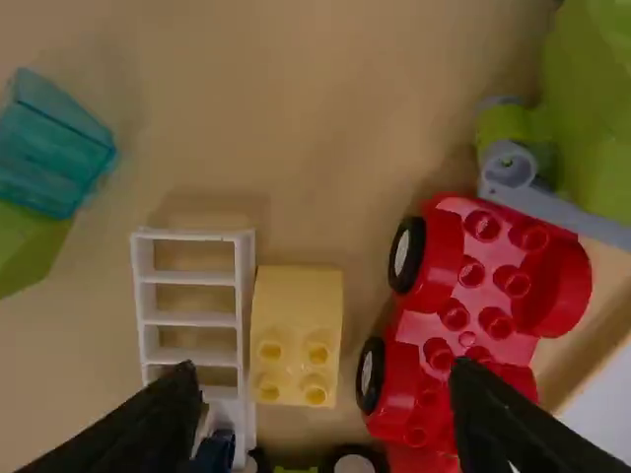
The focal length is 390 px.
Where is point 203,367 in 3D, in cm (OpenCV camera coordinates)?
(-4.9, 5.2, 15.7)

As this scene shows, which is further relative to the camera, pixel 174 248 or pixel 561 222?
pixel 174 248

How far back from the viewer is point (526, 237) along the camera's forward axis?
125 mm

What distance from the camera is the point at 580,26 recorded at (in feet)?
0.348

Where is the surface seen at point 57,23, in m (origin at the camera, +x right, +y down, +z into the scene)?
(-0.091, -0.075, 0.131)

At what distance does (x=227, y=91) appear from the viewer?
13.6 cm

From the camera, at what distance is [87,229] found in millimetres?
148

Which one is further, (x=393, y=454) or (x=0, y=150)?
(x=393, y=454)

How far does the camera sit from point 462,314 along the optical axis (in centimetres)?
13.3

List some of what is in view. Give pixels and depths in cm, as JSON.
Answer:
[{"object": "pale yellow block", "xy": [297, 334], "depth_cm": 13.5}, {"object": "red car", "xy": [458, 315], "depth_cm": 13.3}]

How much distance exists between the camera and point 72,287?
154mm

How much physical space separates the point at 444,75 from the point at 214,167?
0.292 feet

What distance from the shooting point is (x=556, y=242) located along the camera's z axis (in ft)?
0.411

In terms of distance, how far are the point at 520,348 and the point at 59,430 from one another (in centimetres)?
19.6

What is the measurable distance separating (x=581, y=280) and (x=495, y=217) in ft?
0.105

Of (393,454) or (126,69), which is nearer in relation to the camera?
(126,69)

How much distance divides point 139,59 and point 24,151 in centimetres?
4.8

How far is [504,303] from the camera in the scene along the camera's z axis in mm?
132
